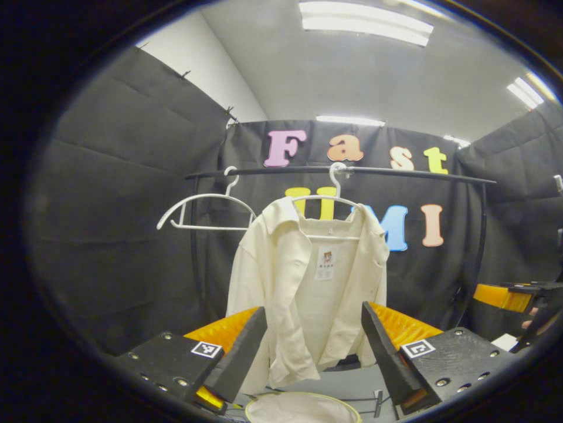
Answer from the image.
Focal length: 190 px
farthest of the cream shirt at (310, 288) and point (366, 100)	point (366, 100)
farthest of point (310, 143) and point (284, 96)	point (284, 96)
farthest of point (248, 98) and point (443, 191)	point (248, 98)
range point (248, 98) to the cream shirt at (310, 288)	3.13 metres
